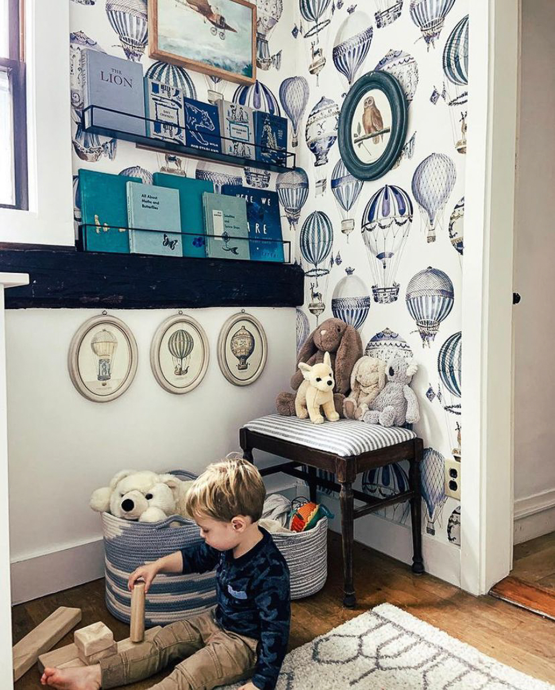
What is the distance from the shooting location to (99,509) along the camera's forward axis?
181 cm

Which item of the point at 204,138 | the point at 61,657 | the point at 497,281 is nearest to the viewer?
the point at 61,657

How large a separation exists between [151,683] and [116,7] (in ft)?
6.95

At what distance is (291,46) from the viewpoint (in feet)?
8.16

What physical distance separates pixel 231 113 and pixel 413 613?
191 centimetres

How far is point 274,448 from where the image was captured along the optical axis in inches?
80.7

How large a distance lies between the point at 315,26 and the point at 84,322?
155 cm

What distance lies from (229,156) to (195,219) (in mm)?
299

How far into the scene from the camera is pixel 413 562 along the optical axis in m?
2.03

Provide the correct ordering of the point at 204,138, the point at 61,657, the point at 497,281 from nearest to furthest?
the point at 61,657 → the point at 497,281 → the point at 204,138

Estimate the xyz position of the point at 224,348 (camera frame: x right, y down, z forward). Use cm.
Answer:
(-21, 1, 228)

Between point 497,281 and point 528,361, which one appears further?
point 528,361

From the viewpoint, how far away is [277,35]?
2.44m

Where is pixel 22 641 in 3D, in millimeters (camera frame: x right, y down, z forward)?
(-690, 801, 1561)

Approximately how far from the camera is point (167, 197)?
2.11 m

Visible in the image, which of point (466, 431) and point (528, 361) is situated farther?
point (528, 361)

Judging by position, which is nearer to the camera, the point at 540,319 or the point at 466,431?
the point at 466,431

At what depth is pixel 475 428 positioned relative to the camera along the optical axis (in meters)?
1.86

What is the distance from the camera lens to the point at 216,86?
2.28m

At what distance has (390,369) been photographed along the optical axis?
6.91 feet

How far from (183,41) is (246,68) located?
29 cm

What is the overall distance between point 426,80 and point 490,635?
1766 millimetres

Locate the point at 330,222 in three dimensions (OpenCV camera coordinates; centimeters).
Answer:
(22, -50, 237)
